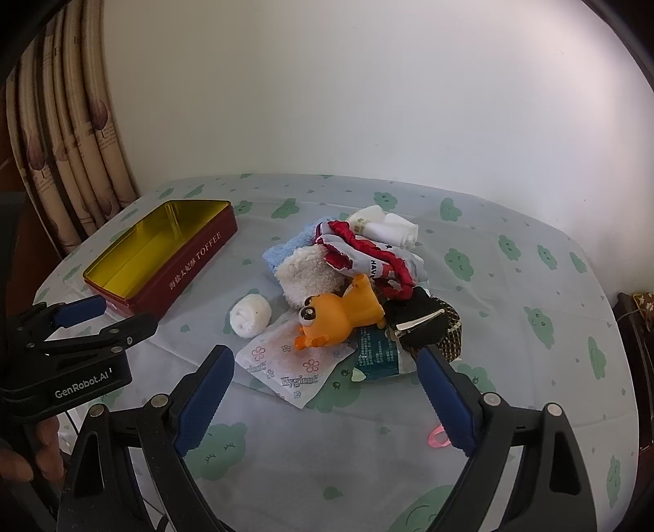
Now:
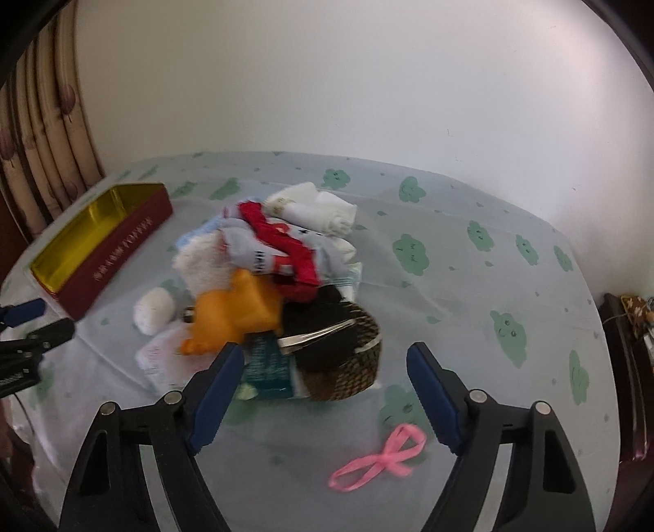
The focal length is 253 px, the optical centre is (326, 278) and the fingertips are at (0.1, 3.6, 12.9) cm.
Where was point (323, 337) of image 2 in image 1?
[424, 322]
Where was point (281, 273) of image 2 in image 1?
[387, 278]
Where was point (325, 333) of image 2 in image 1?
[426, 319]
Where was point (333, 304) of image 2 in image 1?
[425, 299]
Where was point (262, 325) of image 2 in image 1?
[375, 318]
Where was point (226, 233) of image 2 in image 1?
[335, 245]
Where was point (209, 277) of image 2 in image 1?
[312, 284]
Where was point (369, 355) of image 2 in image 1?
[455, 334]
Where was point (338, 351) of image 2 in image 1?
[435, 332]
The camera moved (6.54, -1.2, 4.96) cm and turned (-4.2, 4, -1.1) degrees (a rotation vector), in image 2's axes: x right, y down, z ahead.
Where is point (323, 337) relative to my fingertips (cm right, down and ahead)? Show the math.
In image 1: (424, 322)
Lens distortion: too large to triangulate
Depth by eye ≈ 14.4 cm
Right of the camera = (x - centre x) * depth / focal length = (323 - 326) * 14.4 / 253 = -0.2 cm
Down from the camera = (y - centre y) * depth / focal length = (337 - 278) * 14.4 / 253 = 3.4 cm
From the fingertips = (right, down, depth) - fingertips = (-0.2, 3.4, 14.4) - (0.1, 3.6, 12.9) = (-0.3, -0.2, 1.5) cm
Between the fingers? maybe
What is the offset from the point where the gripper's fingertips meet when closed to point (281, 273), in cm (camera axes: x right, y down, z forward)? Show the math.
In image 1: (387, 278)
Lens distortion: small
With the camera's turn undone = (387, 278) rotated by (4.2, -4, 1.1) degrees = (369, 261)
Shift in x = 369 - 281 = 88 px
Pixels from centre = 369 - 326 = 43 px
Depth = (focal length * move right - pixels from centre * move ahead) / shift = (253 * 6.54 - 43 * 4.96) / 88 = (1654.62 - 213.28) / 88 = 1441.34 / 88 = 16.4 cm
Right of the camera = (x - centre x) * depth / focal length = (281 - 326) * 16.4 / 253 = -2.9 cm
Down from the camera = (y - centre y) * depth / focal length = (273 - 278) * 16.4 / 253 = -0.3 cm
From the fingertips = (right, down, depth) - fingertips = (-2.9, -0.3, 16.4) - (0.1, 3.6, 12.9) = (-3.0, -3.9, 3.5) cm
Between the fingers? no
